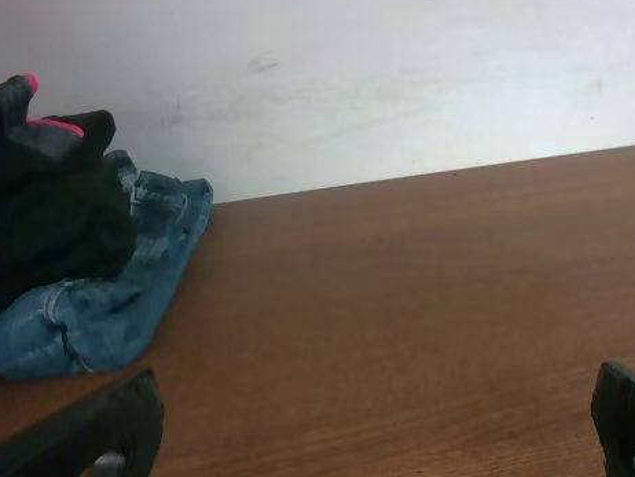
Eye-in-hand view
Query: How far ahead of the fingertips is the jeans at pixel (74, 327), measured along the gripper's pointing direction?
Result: 194 millimeters
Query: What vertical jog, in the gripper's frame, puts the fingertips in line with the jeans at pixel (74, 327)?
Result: down: 137 millimeters
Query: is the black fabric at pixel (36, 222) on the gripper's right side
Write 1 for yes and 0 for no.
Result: 0
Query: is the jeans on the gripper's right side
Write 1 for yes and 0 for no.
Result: 0
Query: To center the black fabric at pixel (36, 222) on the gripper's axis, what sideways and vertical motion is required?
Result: left: 271 millimeters / down: 73 millimeters
